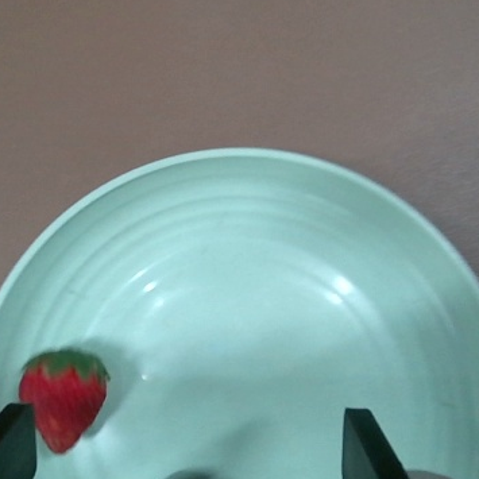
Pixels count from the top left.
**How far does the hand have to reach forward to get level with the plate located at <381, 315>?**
4.7 cm

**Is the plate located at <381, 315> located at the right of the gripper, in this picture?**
yes

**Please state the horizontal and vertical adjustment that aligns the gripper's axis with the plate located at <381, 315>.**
7.4 cm to the right and 2.8 cm up

